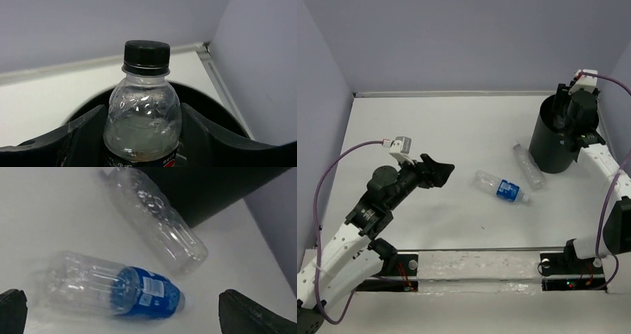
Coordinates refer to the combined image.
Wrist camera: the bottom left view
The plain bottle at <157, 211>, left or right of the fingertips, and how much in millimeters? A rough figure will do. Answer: right by 38
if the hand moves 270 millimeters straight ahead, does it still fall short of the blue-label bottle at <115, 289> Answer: no
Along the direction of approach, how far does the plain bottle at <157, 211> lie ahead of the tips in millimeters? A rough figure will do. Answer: 289
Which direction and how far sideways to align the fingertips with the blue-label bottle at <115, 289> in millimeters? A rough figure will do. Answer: left by 19
